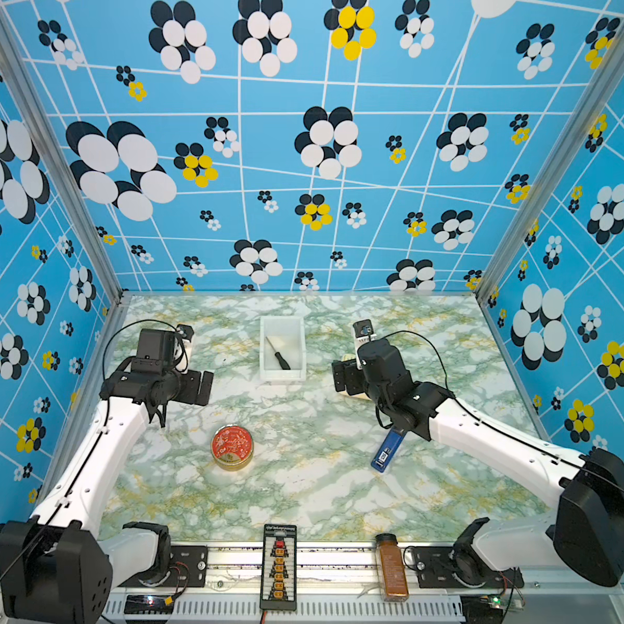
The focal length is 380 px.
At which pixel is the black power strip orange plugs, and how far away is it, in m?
(278, 592), 0.706 m
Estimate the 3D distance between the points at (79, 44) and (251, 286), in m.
0.724
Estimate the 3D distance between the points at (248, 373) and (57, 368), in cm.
48.1
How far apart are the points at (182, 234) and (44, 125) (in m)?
0.398
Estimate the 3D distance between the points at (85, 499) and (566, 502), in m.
0.529
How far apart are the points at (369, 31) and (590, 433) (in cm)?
96.3
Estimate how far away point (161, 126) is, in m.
0.880
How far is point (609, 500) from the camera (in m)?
0.459
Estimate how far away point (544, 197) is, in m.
0.967
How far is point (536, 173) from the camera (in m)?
0.955
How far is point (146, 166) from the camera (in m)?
0.953
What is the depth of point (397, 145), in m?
0.909
